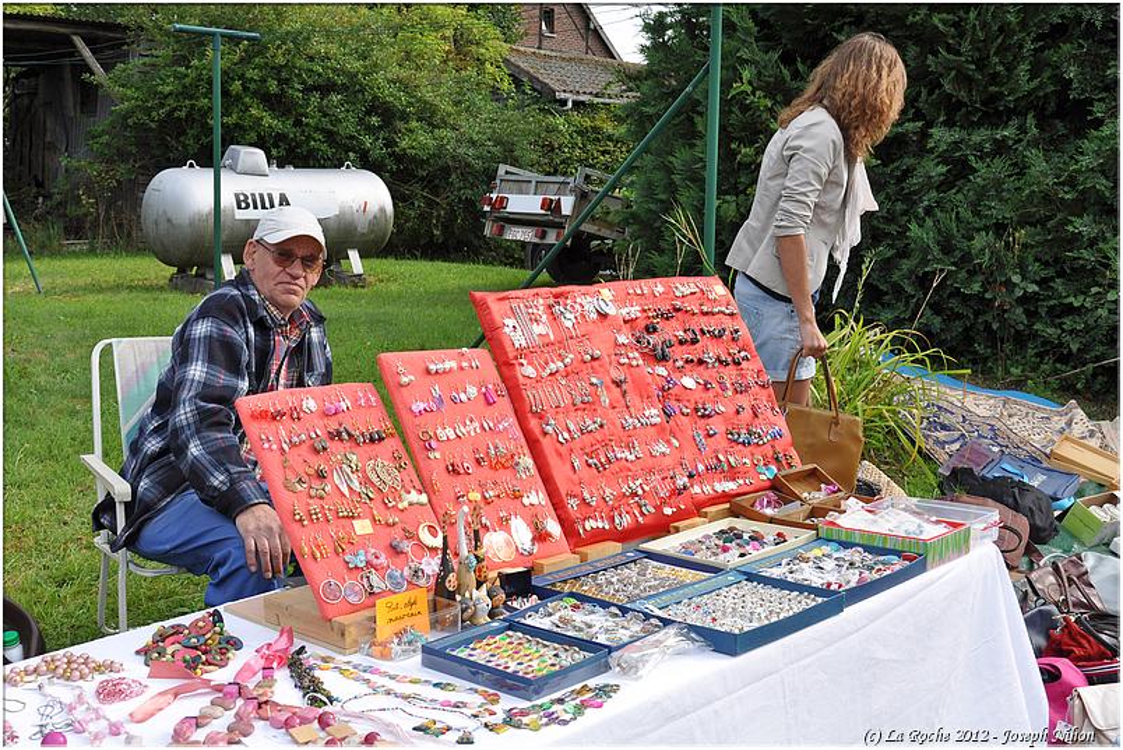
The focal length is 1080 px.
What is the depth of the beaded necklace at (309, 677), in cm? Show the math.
Edges: (291, 651), (323, 707)
Real size ~ 9.8 cm
Size in pixels = sqrt((323 - 291)**2 + (707 - 651)**2) = 64 px
Distance from the camera = focal length * real size / size in pixels = 1080 * 9.8 / 64 = 165.4 cm
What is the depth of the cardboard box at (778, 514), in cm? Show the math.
Edges: (731, 504), (811, 516)
Real size ~ 19.6 cm
Size in pixels = sqrt((811 - 731)**2 + (516 - 504)**2) = 81 px
Distance from the camera = focal length * real size / size in pixels = 1080 * 19.6 / 81 = 261.3 cm
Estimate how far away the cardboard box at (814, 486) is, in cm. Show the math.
Edges: (773, 478), (846, 496)
Real size ~ 20.0 cm
Size in pixels = sqrt((846 - 773)**2 + (496 - 478)**2) = 75 px
Distance from the camera = focal length * real size / size in pixels = 1080 * 20.0 / 75 = 288.0 cm
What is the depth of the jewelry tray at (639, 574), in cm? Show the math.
Edges: (534, 585), (720, 571)
Real size ~ 37.6 cm
Size in pixels = sqrt((720 - 534)**2 + (585 - 571)**2) = 187 px
Distance from the camera = focal length * real size / size in pixels = 1080 * 37.6 / 187 = 217.2 cm
